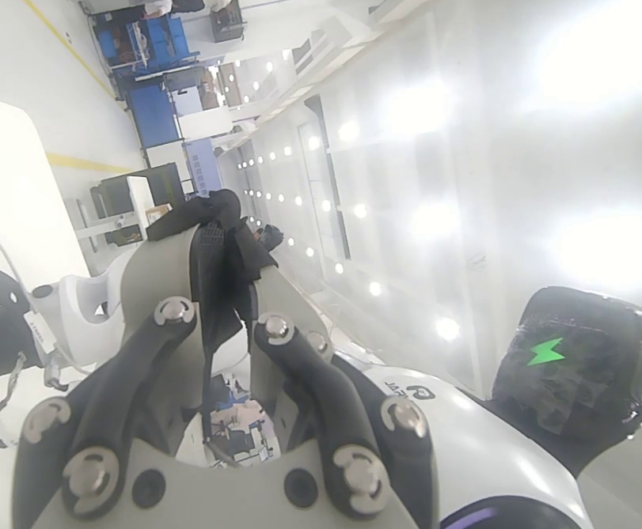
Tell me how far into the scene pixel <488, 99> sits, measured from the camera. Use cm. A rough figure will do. Approximately 400 centimetres
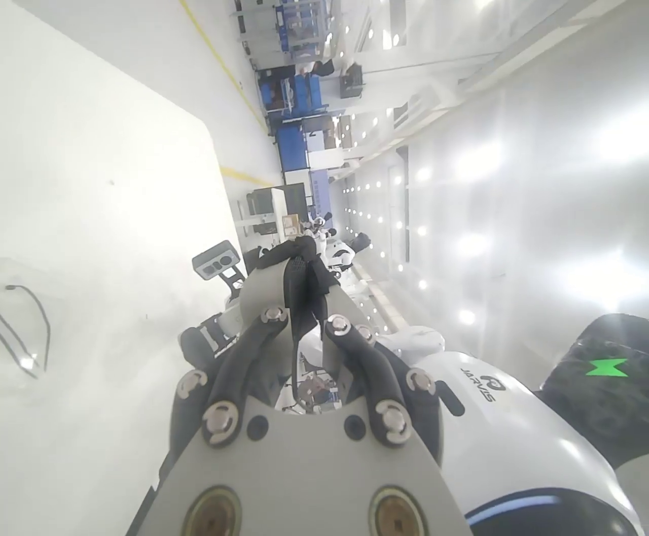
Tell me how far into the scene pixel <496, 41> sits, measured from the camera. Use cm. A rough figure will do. Approximately 318 centimetres
